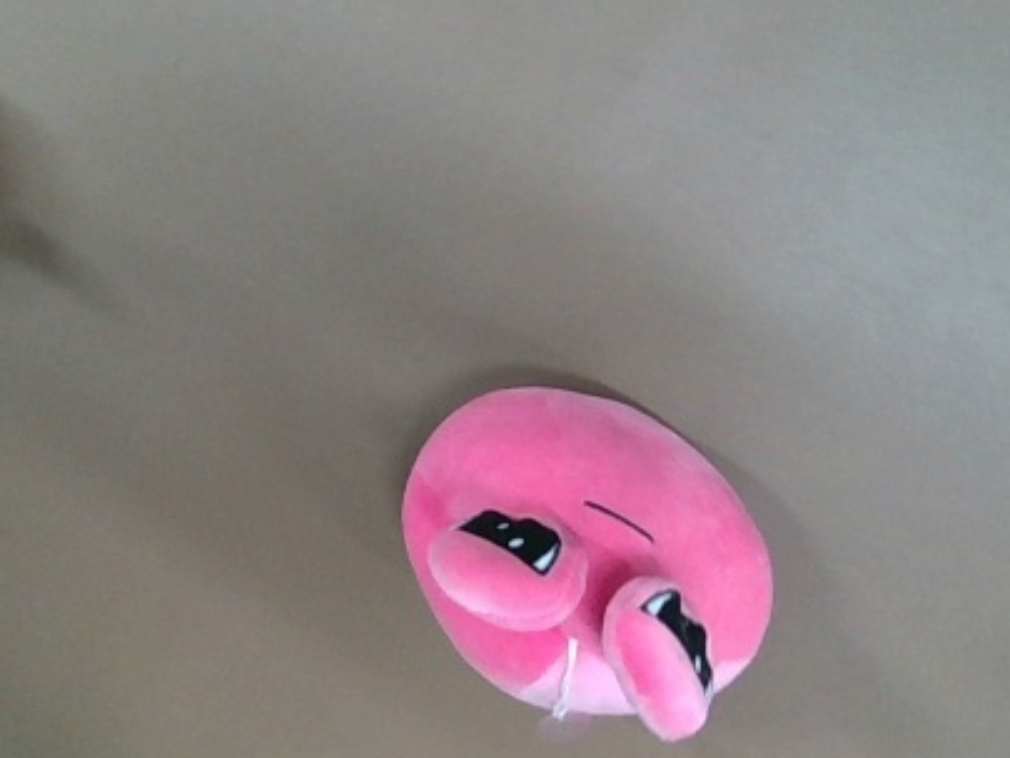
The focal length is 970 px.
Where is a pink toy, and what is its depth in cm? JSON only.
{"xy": [592, 562], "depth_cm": 40.1}
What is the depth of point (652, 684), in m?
0.36
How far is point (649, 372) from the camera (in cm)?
52.1
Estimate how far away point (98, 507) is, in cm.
62.6
